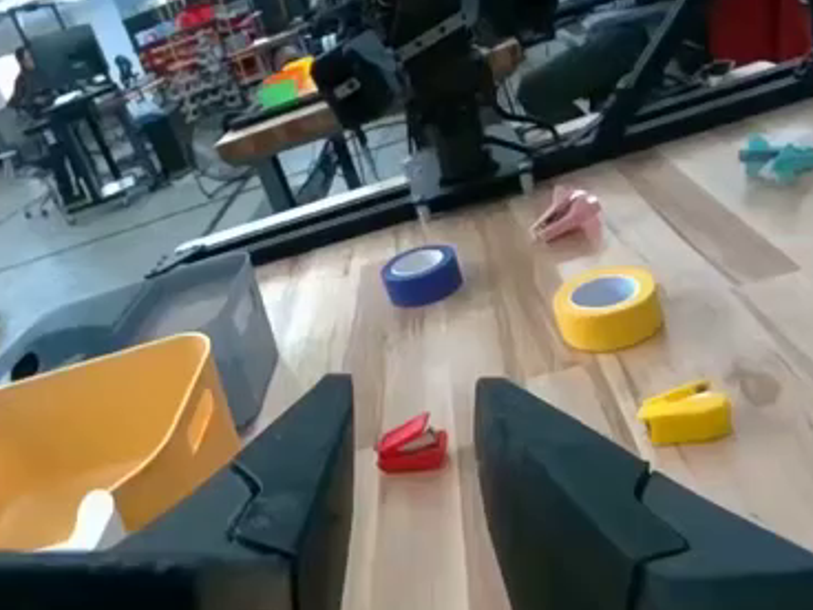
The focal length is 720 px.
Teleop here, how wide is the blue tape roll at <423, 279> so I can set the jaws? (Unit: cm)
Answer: Maybe 6.0 cm.
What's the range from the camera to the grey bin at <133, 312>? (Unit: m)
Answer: 0.601 m.
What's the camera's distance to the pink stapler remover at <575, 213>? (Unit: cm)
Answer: About 58.8 cm from the camera.
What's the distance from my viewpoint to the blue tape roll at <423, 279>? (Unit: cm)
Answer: Roughly 56.5 cm.
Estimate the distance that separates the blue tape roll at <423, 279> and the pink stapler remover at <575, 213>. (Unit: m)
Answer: That's roughly 0.141 m.
